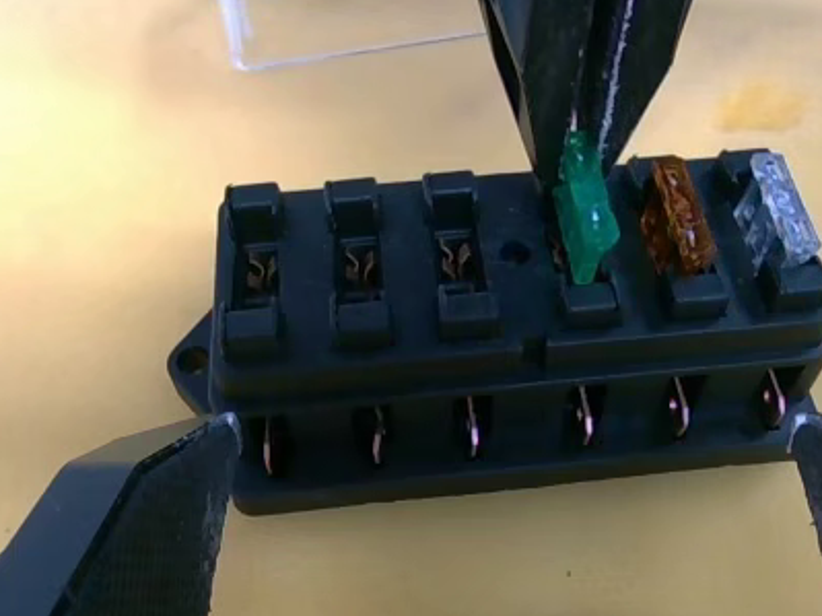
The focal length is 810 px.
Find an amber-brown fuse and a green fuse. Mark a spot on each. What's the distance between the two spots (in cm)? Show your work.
Amber-brown fuse: pixel (674, 225), depth ≈ 13.0 cm
Green fuse: pixel (588, 223), depth ≈ 12.1 cm
Gap across the image ≈ 1.6 cm
Depth gap = 13.0 - 12.1 = 0.9 cm
Total distance = sqrt(gap across the image^2 + depth gap^2) = sqrt(1.6^2 + 0.9^2) = 1.8 cm
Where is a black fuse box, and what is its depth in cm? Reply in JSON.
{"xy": [404, 347], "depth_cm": 12.6}
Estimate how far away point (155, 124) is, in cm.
19.0
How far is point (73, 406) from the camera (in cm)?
15.2
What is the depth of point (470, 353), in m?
0.12
